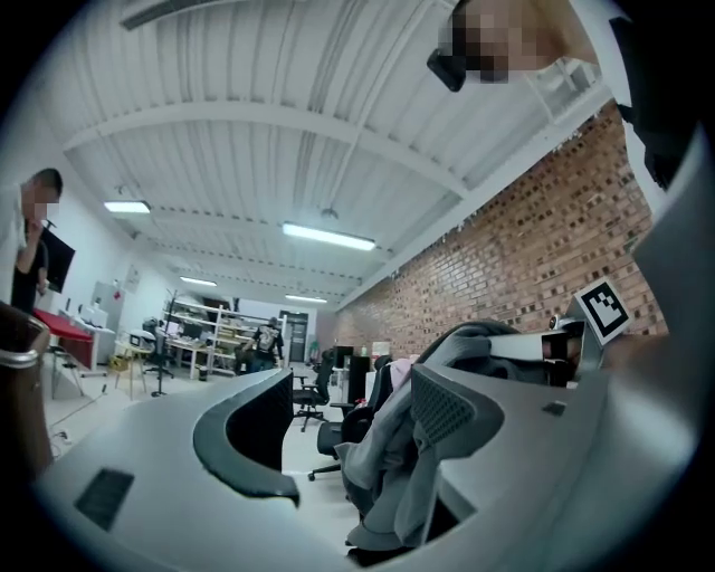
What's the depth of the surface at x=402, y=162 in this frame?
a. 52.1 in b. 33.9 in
a.

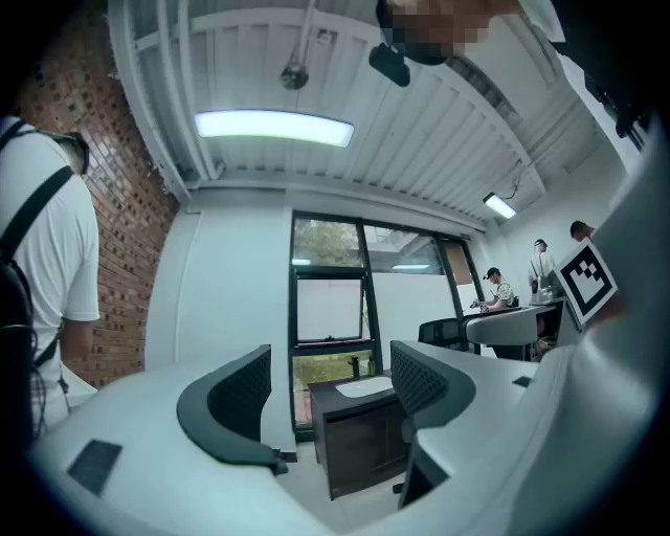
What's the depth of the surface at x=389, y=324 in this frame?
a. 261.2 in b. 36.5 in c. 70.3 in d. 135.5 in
c.

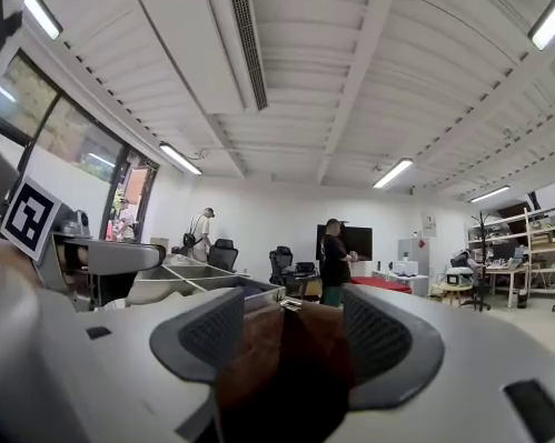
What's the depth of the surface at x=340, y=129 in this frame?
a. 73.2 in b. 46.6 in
a.

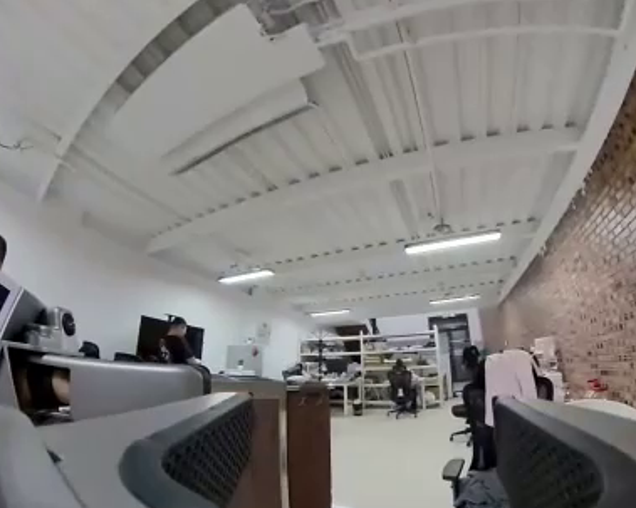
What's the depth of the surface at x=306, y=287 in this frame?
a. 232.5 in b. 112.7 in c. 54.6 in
a.

